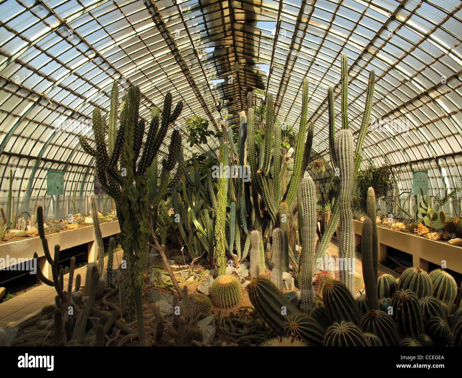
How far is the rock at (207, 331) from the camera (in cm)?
359.4
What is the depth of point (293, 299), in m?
4.254
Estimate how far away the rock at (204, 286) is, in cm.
518.8
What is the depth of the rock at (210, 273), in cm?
628.9
